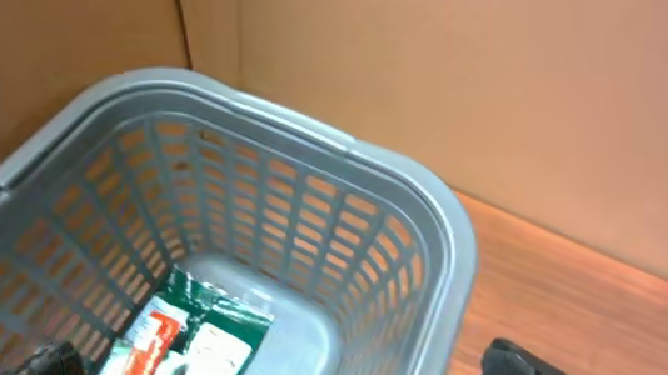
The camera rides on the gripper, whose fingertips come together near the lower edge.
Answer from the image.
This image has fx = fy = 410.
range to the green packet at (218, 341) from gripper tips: 375 millimeters
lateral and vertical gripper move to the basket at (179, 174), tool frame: 99 millimeters to the left, then 57 millimeters down
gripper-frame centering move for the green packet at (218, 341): 74 millimeters to the left, then 247 millimeters down
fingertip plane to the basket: 288 millimeters
